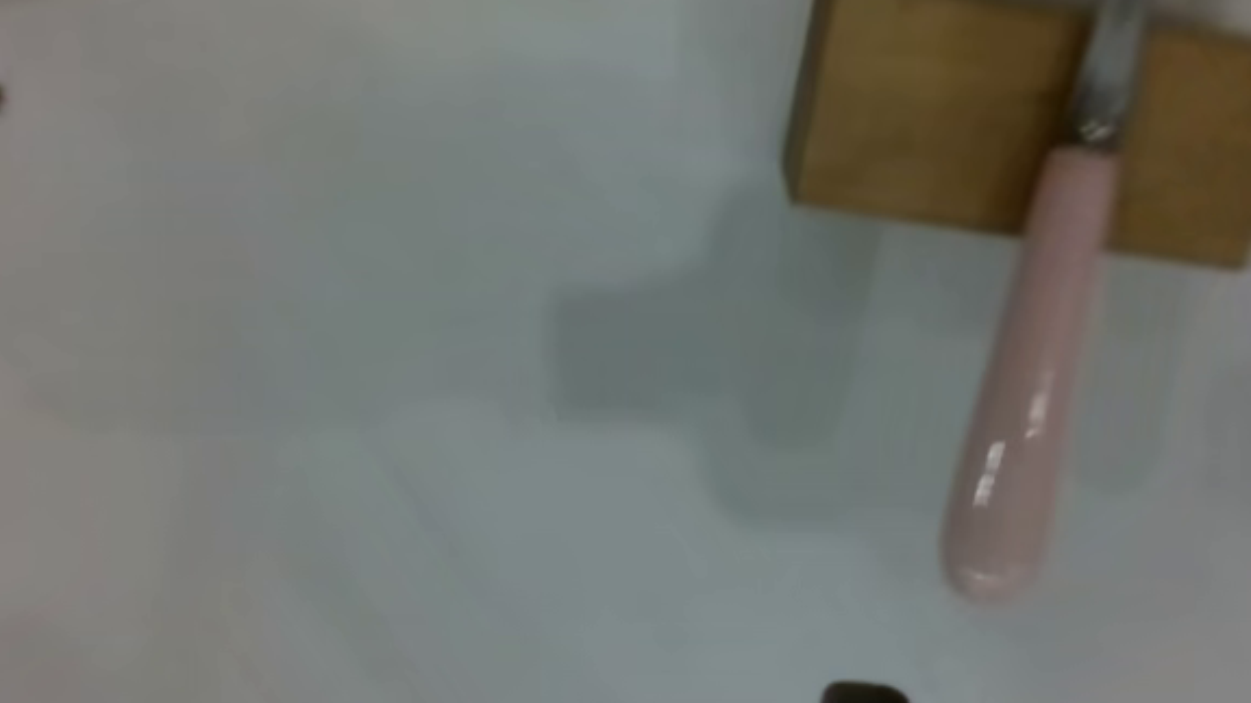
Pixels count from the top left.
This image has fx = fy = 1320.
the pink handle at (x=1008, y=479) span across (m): 0.01
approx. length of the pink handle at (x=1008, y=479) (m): 0.06
